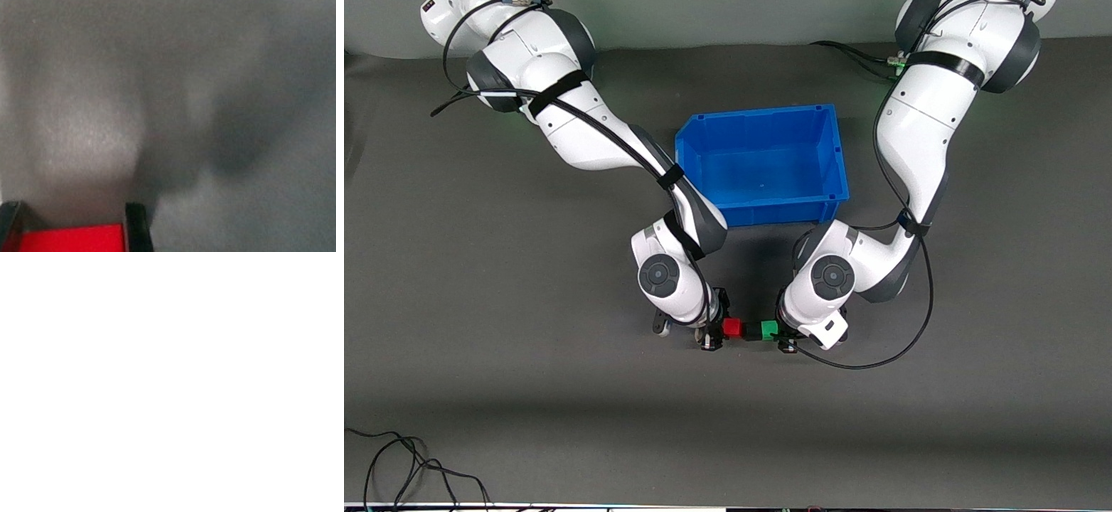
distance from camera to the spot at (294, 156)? Approximately 6 inches
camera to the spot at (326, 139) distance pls Approximately 6 inches
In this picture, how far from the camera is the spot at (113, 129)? Approximately 6 inches
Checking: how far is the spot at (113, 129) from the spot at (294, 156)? Approximately 2 inches
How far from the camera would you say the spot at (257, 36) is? Approximately 5 inches
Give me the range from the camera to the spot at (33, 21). Approximately 5 inches
